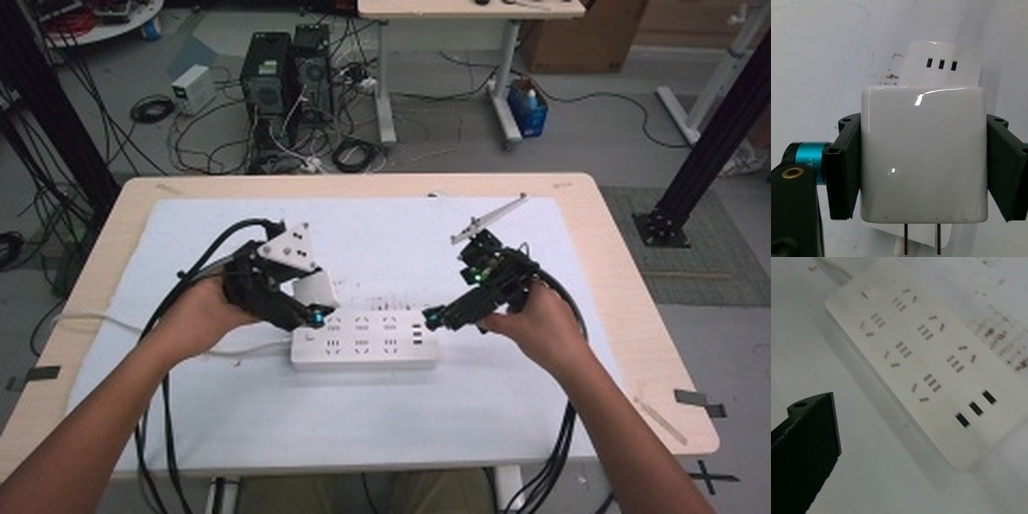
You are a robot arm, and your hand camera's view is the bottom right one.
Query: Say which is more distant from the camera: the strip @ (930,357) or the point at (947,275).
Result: the point at (947,275)
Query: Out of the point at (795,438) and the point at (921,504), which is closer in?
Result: the point at (795,438)
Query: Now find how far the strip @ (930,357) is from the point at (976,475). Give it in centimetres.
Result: about 10.5 cm
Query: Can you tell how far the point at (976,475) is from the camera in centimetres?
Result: about 22.1 cm
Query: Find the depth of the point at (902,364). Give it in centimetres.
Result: about 24.2 cm
